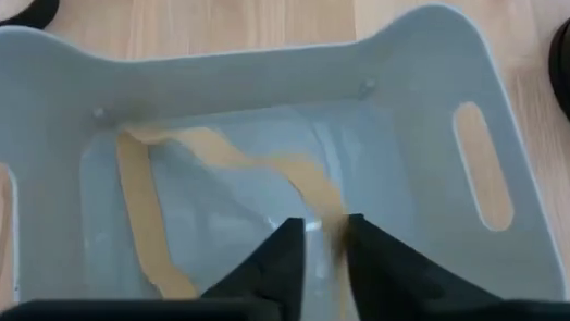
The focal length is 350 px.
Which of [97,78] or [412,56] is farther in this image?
[412,56]

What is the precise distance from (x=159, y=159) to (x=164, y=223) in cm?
3.5

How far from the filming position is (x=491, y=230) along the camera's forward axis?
0.15m

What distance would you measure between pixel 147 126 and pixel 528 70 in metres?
0.26

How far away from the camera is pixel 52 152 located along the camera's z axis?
155mm

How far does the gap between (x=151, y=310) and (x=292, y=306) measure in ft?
0.14

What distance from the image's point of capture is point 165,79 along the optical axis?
0.526ft

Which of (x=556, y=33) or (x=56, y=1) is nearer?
(x=56, y=1)

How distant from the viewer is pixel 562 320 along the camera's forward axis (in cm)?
3.3

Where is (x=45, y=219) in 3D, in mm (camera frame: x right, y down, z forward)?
(-101, 25, 147)

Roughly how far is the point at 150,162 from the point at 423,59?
0.15 m

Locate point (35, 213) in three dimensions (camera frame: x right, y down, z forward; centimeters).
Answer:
(-10.1, 2.2, 14.1)

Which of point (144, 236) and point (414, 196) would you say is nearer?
point (144, 236)

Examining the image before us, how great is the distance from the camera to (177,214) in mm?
185

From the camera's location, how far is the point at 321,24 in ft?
0.77

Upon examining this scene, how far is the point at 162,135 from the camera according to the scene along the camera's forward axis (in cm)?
19.4

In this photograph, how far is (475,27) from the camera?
14.3cm

